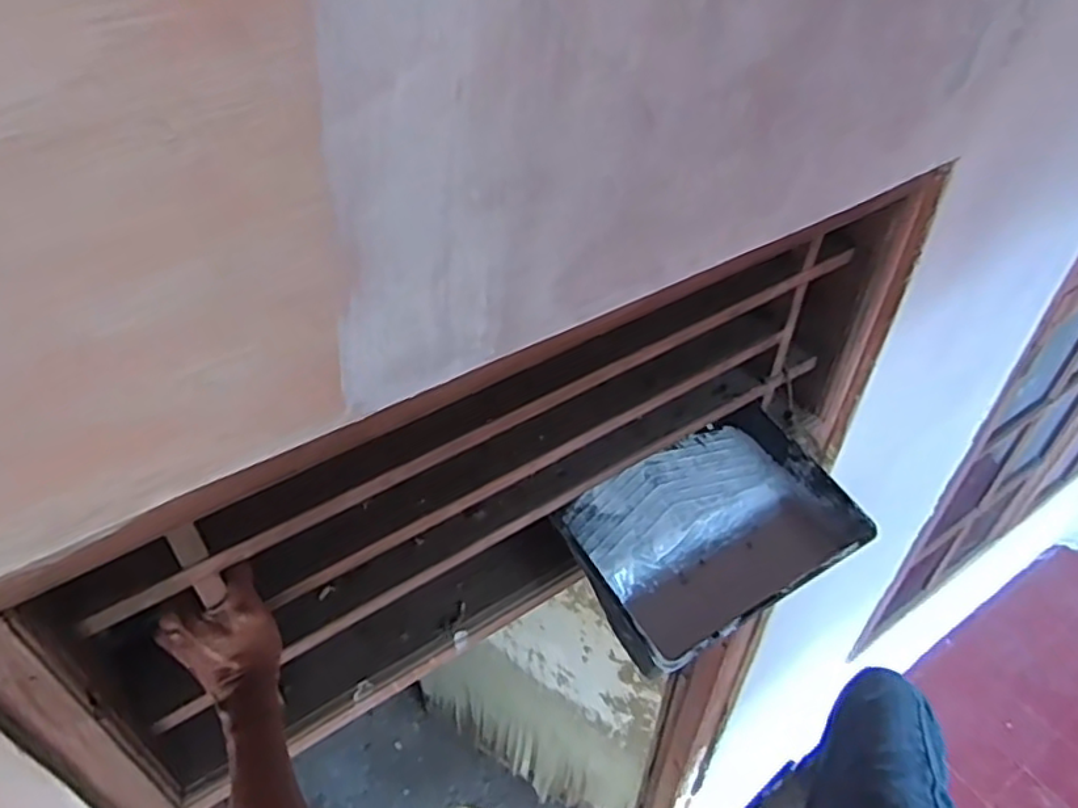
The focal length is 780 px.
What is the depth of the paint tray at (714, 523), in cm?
78.3
